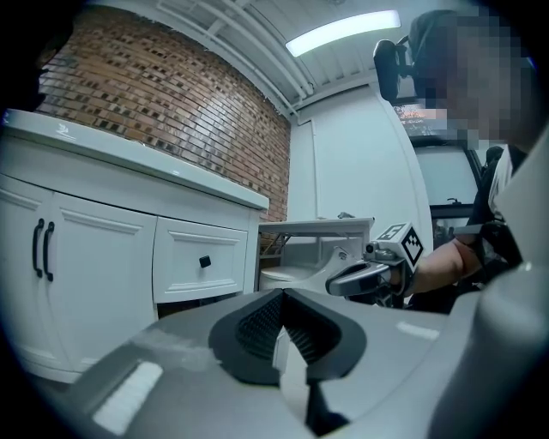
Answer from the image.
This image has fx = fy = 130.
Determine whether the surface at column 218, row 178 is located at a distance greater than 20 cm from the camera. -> Yes
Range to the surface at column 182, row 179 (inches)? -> 11.1 in
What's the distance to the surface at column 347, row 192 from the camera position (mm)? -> 1100 mm
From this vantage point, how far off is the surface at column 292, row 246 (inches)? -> 49.4 in
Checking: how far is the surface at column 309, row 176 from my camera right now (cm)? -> 136.3 cm
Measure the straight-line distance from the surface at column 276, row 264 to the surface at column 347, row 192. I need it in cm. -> 94.4 cm
